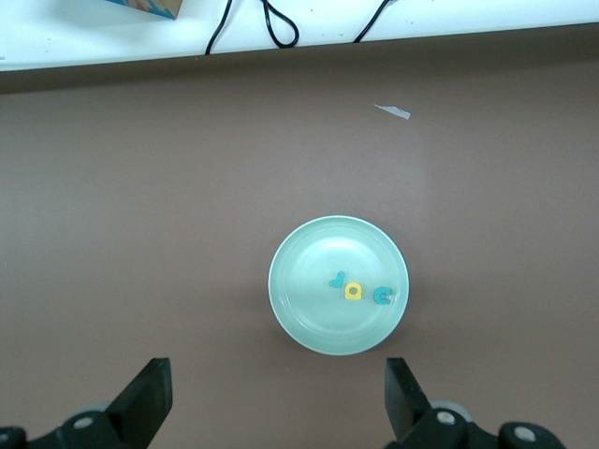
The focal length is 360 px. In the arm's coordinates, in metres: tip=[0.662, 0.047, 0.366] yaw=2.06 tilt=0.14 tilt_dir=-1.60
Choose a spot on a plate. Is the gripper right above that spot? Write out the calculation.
Plate: pixel (338, 276)
Where the gripper would land: (326, 265)
Offset right in the image: about 0.017 m
Offset up in the image: about -0.015 m
Image right, in the arm's axes = (cos(yaw), sin(yaw)) = (cos(2.06), sin(2.06)) = (-0.470, 0.883)
Image up, in the arm's axes = (-sin(yaw), cos(yaw)) = (-0.883, -0.470)
Move = offset right * image right + offset up * image up = 0.017 * (-0.470, 0.883) + (-0.015) * (-0.883, -0.470) = (0.005, 0.022) m
Goal = tip + move = (0.662, 0.047) + (0.005, 0.022) = (0.667, 0.069) m
Distance to move = sqrt(0.005^2 + 0.022^2) = 0.023 m
Lined up (within 0.02 m)? 0.023 >= 0.02, so no
